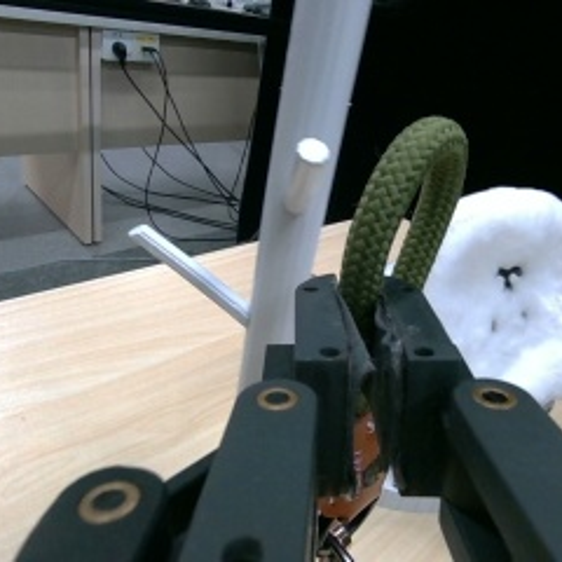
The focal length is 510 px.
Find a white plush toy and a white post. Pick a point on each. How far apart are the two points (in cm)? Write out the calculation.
White plush toy: pixel (516, 286), depth ≈ 28.5 cm
White post: pixel (329, 24), depth ≈ 13.4 cm
Offset across the image ≈ 13.1 cm
Depth offset = 28.5 - 13.4 = 15.1 cm
Straight-line distance = √(offset across the image² + depth offset²) = √(13.1² + 15.1²) = 20.0 cm
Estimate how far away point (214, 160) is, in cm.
180.2
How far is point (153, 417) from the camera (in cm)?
31.7
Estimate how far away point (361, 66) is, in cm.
128.6
